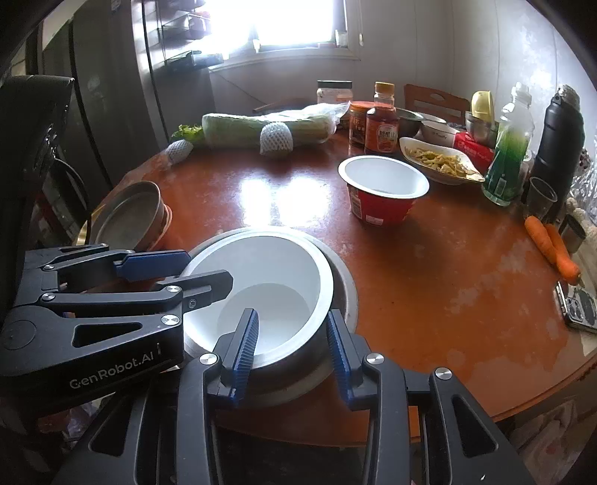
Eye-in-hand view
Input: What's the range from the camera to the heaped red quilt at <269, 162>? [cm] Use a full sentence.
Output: I don't see the heaped red quilt anywhere in the frame.
Input: Where along the depth axis is the point at <485, 220>, counting from the camera? [cm] Use a full sentence.
Output: The point at <485, 220> appears at a camera distance of 25.7 centimetres.
Input: Give the pixel coordinates of a metal bowl.
Output: <345, 287>
Input: Say which is nearer to the lens: the white bowl at <269, 261> or the point at <277, 87>. Use a full sentence.
Output: Of the white bowl at <269, 261> and the point at <277, 87>, the one in front from the camera's view is the white bowl at <269, 261>.
